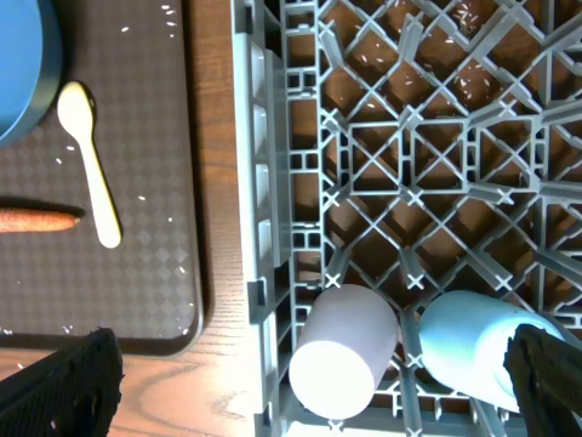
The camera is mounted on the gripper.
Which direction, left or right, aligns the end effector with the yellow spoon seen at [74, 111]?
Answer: left
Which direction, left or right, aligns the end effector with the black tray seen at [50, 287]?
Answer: left
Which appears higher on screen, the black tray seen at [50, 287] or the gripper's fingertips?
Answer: the black tray seen at [50, 287]
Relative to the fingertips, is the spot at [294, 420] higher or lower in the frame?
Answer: lower
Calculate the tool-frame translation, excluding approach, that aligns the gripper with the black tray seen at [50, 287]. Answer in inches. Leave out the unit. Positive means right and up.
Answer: (-10.6, -6.4)
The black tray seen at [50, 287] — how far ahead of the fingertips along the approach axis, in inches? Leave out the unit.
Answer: 10.4
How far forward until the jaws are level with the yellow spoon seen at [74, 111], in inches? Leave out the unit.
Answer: 11.9
